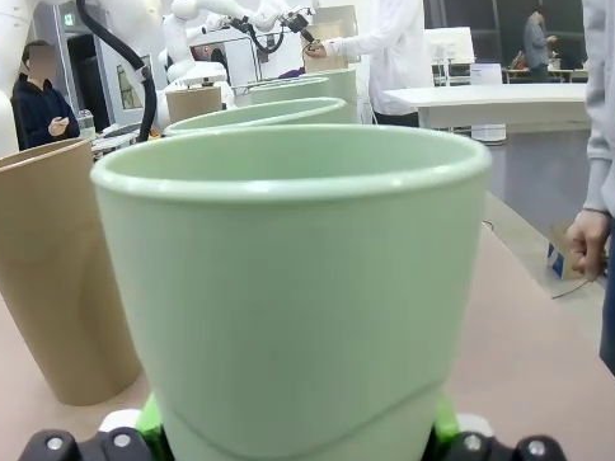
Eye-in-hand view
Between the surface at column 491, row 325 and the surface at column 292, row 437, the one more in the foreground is the surface at column 292, row 437.
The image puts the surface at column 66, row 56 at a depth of 208.5 in.
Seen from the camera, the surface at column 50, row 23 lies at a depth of 200.8 in.
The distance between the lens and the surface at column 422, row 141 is 4.1 in.
